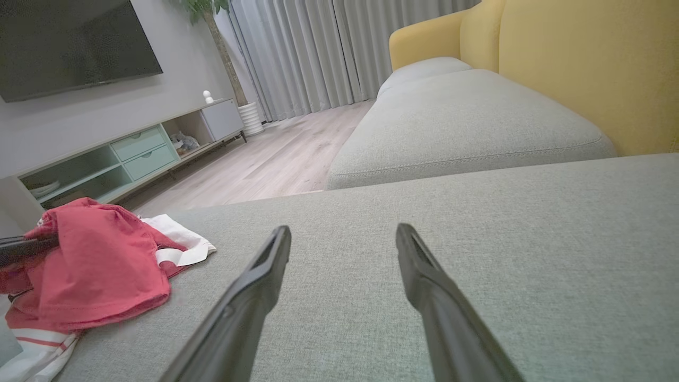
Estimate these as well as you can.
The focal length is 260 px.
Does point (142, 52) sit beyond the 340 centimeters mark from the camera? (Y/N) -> N.
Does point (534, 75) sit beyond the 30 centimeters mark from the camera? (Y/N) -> Y.
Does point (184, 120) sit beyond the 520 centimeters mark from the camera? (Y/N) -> N.
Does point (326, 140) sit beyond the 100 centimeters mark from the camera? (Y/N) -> Y.
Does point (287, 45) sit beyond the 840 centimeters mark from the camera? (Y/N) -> N.
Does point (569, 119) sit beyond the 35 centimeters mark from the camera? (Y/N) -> Y.
